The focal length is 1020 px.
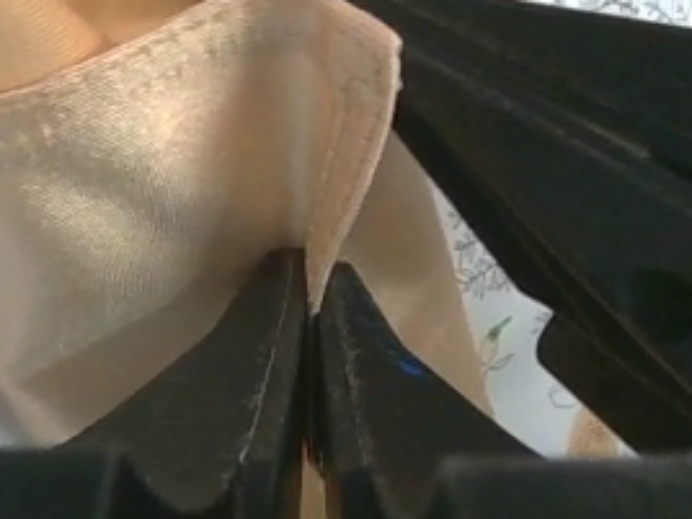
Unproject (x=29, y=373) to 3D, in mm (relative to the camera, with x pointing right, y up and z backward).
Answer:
(-42, -15, -136)

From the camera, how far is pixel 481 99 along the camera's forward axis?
0.426 ft

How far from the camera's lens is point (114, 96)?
0.11 metres

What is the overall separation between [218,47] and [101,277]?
3.3 cm

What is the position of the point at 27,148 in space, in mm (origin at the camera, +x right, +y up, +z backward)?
(-36, 13, -112)

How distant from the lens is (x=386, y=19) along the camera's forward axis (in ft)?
0.45

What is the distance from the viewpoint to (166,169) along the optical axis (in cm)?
11.9

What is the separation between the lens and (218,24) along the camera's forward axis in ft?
0.37

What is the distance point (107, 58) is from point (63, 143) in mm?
11

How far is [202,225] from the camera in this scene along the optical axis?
0.13 m

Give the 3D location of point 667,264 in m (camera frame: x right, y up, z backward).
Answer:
(0.037, 0.000, -0.118)

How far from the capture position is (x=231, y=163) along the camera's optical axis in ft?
0.40

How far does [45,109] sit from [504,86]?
58mm

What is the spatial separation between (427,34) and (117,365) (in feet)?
0.20

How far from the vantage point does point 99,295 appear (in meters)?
0.13

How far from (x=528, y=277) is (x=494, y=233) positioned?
11 millimetres

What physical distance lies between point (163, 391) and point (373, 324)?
0.094 ft

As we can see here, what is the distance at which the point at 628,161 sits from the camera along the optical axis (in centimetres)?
12.2
